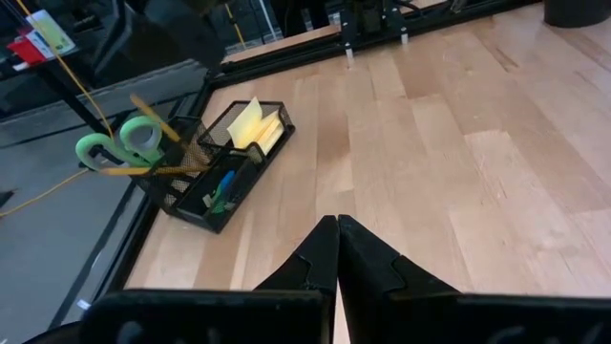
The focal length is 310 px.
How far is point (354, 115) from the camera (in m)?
0.47
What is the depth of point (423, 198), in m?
0.34
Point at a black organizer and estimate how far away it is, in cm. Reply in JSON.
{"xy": [177, 187], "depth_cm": 40.5}
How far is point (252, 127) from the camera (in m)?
0.45
